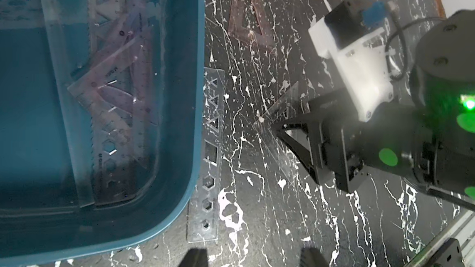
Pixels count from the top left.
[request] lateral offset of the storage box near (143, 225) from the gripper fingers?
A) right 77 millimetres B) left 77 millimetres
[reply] B)
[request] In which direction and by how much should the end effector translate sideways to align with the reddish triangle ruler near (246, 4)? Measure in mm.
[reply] Left 11 millimetres.
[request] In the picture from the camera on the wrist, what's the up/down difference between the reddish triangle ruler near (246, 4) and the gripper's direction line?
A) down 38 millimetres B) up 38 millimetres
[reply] B)
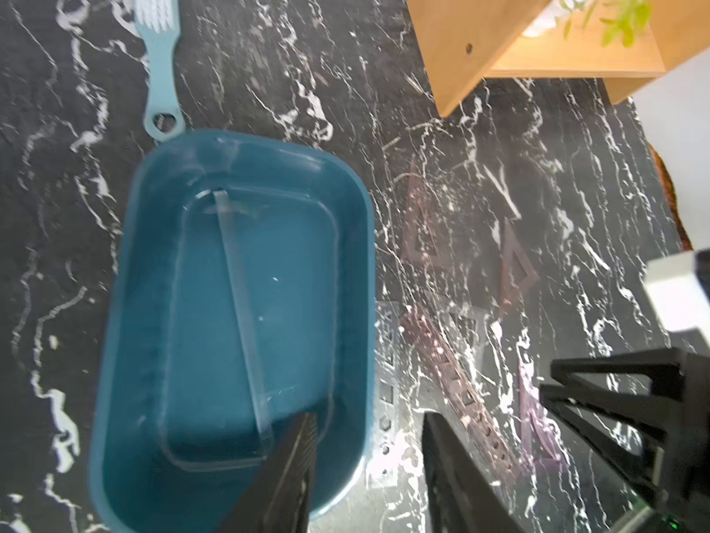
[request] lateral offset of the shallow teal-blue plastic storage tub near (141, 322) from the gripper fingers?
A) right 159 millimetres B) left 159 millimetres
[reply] B)
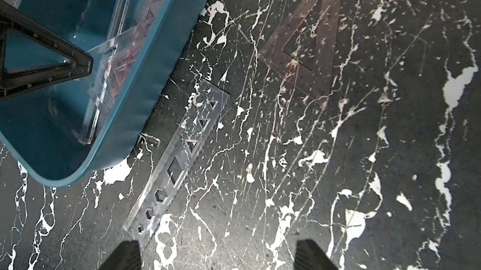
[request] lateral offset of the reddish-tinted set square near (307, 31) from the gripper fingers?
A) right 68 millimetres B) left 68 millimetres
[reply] A)
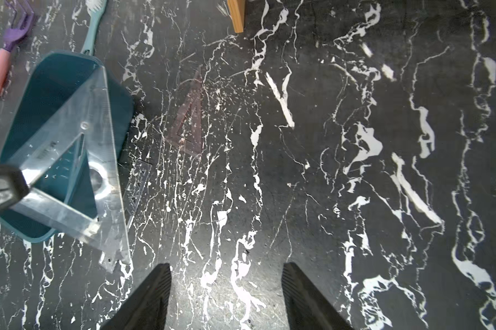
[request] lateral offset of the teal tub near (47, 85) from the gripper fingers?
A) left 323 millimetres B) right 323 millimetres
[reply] A)
